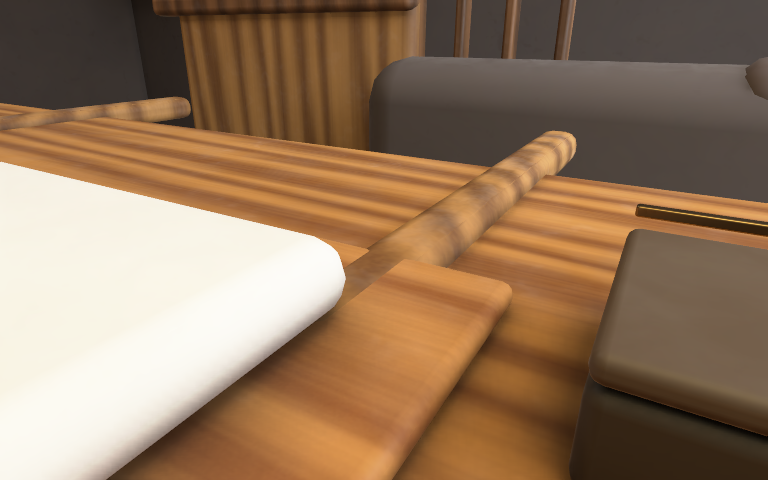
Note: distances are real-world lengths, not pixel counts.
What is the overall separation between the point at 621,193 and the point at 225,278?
1.574ft

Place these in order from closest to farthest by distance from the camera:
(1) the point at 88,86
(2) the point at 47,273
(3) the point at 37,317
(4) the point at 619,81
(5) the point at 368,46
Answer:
(3) the point at 37,317 → (2) the point at 47,273 → (4) the point at 619,81 → (5) the point at 368,46 → (1) the point at 88,86

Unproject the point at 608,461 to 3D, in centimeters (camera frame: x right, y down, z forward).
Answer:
(7.8, 7.7, 17.1)

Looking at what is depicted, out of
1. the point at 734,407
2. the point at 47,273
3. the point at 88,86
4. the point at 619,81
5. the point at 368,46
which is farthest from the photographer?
the point at 88,86

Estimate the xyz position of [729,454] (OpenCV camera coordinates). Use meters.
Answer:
(0.105, 0.065, 0.149)

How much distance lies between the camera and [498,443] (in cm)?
20.8

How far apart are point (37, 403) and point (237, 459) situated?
0.07 m

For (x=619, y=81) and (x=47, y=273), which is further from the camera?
(x=619, y=81)

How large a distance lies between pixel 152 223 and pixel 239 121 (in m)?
1.42

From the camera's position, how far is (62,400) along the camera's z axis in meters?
0.14

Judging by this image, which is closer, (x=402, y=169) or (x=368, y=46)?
(x=402, y=169)

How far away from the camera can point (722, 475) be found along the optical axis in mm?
152

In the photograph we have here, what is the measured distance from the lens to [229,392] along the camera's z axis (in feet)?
0.69

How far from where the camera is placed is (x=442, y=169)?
2.106 ft

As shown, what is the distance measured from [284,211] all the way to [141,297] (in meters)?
0.30

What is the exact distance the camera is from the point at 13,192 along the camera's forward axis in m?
0.32

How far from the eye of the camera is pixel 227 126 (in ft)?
5.33

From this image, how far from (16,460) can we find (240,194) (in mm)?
423

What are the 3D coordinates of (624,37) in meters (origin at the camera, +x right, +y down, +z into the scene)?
(0.962, -0.810, 1.963)

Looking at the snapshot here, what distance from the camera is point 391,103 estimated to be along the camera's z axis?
1.08 meters

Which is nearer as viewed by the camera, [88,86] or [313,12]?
[313,12]

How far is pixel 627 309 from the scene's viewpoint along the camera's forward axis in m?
0.19

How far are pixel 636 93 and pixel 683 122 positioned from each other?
0.09m
